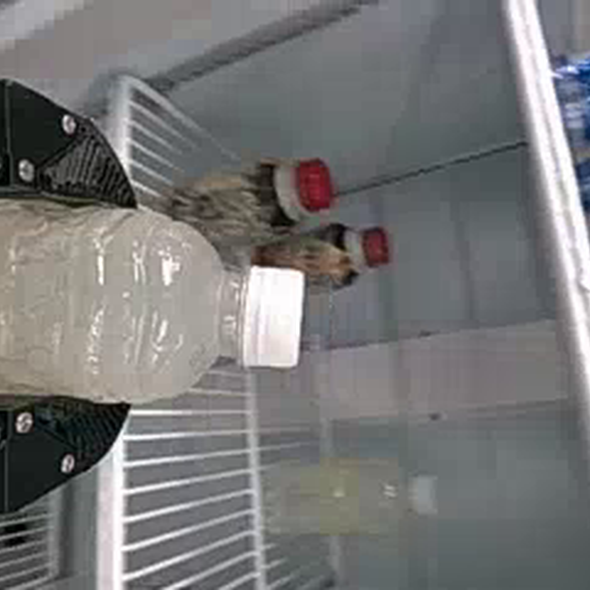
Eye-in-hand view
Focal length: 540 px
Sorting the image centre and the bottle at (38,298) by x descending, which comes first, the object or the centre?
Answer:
the centre
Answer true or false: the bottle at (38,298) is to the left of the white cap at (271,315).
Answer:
true
